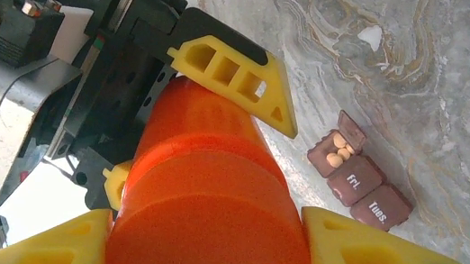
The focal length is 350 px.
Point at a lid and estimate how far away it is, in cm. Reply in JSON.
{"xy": [351, 132], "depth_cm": 28.0}
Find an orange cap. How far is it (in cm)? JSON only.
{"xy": [207, 235], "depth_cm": 7.9}
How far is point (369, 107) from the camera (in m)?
0.302
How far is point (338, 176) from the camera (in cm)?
29.6
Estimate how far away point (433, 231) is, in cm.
26.8
